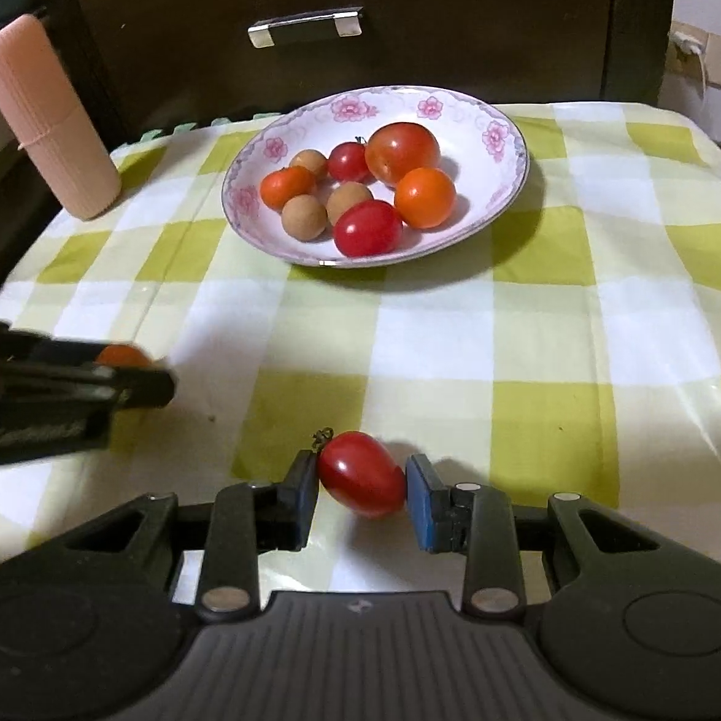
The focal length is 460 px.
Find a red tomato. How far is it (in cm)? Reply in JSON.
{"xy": [370, 229], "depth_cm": 21.9}
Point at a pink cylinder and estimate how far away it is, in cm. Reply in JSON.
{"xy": [23, 74], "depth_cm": 21.1}
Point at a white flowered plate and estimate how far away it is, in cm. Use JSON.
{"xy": [483, 149], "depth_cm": 26.5}
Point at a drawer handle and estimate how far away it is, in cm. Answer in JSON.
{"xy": [305, 27], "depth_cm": 27.8}
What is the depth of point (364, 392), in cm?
21.1
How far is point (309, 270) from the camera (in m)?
0.256
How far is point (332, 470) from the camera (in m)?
0.140
